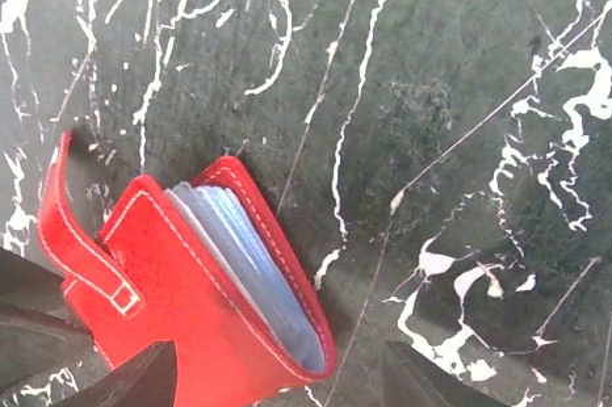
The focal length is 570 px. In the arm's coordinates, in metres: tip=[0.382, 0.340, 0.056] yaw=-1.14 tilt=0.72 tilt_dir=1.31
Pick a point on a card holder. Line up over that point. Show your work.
Card holder: pixel (150, 290)
Spot straight below the gripper: (342, 298)
Error right in the image ~ -0.051 m
Error up in the image ~ 0.001 m
Image right, in the arm's axes = (cos(yaw), sin(yaw)) = (cos(-1.14), sin(-1.14)) = (0.418, -0.909)
Image up, in the arm's axes = (-sin(yaw), cos(yaw)) = (0.909, 0.418)
Move = error right * image right + error up * image up = -0.051 * (0.418, -0.909) + 0.001 * (0.909, 0.418) = (-0.020, 0.047) m
Target = tip + move = (0.382, 0.340) + (-0.020, 0.047) = (0.362, 0.387) m
Distance to move = sqrt((-0.020)**2 + 0.047**2) = 0.051 m
Lined up already (within 0.02 m)? 0.051 >= 0.02, so no
